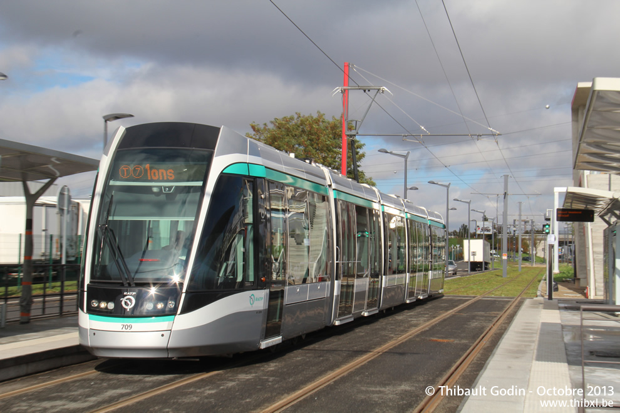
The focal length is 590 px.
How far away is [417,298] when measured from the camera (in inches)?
790

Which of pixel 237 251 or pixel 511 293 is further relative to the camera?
pixel 511 293

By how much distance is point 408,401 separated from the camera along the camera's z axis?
6887 mm

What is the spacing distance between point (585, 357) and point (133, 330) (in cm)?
727

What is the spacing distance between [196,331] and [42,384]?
1.99 meters

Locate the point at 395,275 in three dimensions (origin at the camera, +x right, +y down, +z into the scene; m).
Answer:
(2.43, 1.95, 16.78)

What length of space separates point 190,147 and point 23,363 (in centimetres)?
370

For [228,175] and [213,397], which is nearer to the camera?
[213,397]

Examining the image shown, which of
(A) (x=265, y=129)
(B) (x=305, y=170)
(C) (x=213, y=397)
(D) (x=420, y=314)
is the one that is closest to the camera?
(C) (x=213, y=397)

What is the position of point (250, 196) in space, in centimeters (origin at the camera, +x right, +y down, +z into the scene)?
(-89, -14, 880)

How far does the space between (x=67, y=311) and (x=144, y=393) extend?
26.5ft

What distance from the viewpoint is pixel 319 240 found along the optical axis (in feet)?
36.5

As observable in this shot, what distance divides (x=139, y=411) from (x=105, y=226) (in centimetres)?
293

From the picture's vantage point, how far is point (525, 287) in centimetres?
3431

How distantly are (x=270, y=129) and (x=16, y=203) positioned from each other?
13.7m

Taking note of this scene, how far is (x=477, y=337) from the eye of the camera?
12609 millimetres

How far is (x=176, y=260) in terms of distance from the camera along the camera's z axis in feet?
25.8

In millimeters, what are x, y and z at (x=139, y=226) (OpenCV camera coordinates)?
(-2320, 268, 8031)

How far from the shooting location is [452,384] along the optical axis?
7902mm

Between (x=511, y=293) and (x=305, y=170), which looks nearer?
(x=305, y=170)

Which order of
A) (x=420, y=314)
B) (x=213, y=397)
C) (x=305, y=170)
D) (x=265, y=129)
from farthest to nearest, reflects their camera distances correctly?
(x=265, y=129) > (x=420, y=314) > (x=305, y=170) > (x=213, y=397)

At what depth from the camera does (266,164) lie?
9.37m

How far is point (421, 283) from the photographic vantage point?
67.7 ft
